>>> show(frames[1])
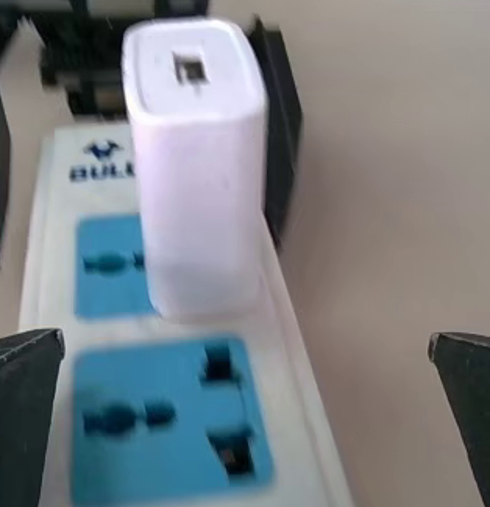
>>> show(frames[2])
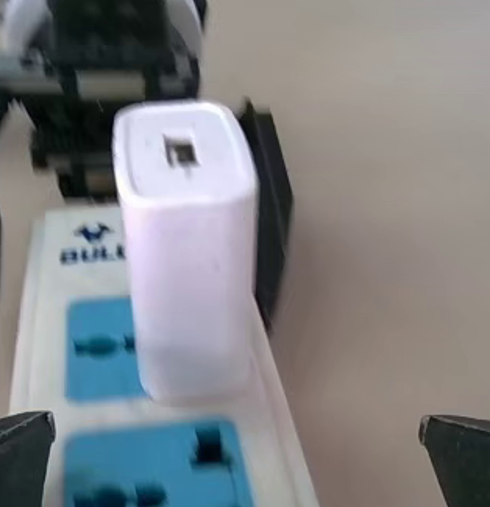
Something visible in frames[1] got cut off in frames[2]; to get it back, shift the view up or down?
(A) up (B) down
(B)
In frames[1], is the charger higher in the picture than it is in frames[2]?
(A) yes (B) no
(A)
